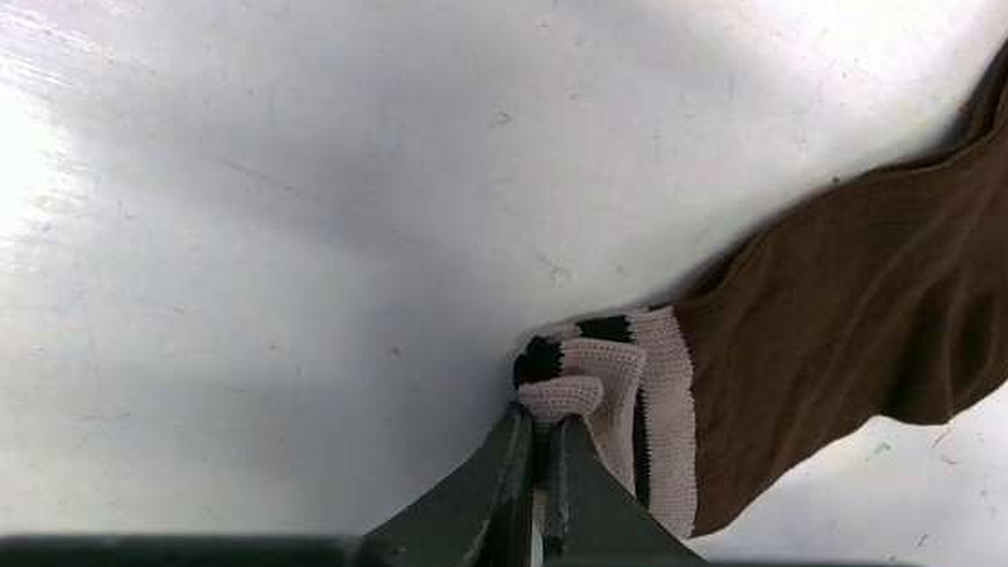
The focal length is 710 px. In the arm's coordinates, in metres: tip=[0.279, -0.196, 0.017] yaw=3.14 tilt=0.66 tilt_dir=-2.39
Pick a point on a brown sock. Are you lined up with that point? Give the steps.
Brown sock: pixel (878, 303)
Spot straight below the gripper: (527, 398)
Offset right in the picture ≈ 0.100 m
Offset up in the picture ≈ 0.006 m
Picture right, in the arm's axes = (cos(yaw), sin(yaw)) = (cos(3.14), sin(3.14)) = (-1.000, 0.002)
Picture up, in the arm's axes = (-sin(yaw), cos(yaw)) = (-0.002, -1.000)
Move = offset right · picture right + offset up · picture up = 0.100 · (-1.000, 0.002) + 0.006 · (-0.002, -1.000) = (-0.100, -0.006) m
Goal = tip + move = (0.279, -0.196) + (-0.100, -0.006) = (0.179, -0.202) m
Length of the move = √((-0.100)² + (-0.006)²) = 0.100 m
Lined up (within 0.02 m)? 0.100 ≥ 0.02, so no
